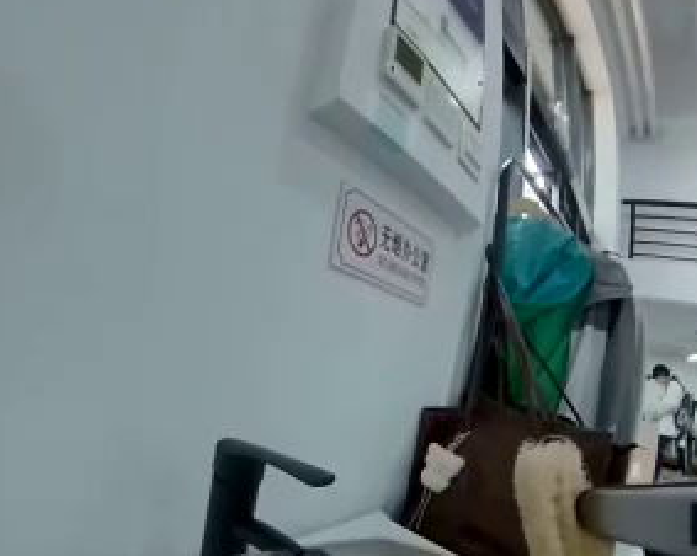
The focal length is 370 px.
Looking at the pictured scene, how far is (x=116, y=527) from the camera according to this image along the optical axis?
248mm

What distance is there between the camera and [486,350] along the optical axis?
0.707 m

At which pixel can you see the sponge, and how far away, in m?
[557, 520], 0.156 m

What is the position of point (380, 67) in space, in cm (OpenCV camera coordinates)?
(4.6, -27.8, 48.5)

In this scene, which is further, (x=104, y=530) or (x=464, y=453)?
(x=464, y=453)

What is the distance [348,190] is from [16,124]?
37.8 cm

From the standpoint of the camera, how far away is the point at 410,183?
608 mm

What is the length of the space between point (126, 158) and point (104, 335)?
0.152 metres

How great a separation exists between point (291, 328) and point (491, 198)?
21.81 inches

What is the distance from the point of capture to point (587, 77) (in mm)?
4127

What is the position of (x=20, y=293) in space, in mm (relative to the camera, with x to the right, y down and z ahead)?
(-238, -2, 216)

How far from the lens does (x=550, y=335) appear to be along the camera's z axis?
79.1cm

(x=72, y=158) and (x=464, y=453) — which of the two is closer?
(x=72, y=158)

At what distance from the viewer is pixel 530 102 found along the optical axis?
1961mm

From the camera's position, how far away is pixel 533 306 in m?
0.802

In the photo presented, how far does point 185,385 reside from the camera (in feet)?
1.049

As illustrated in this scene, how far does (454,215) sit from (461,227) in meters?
0.047

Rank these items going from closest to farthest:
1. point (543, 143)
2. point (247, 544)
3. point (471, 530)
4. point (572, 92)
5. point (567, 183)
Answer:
1. point (247, 544)
2. point (471, 530)
3. point (543, 143)
4. point (567, 183)
5. point (572, 92)
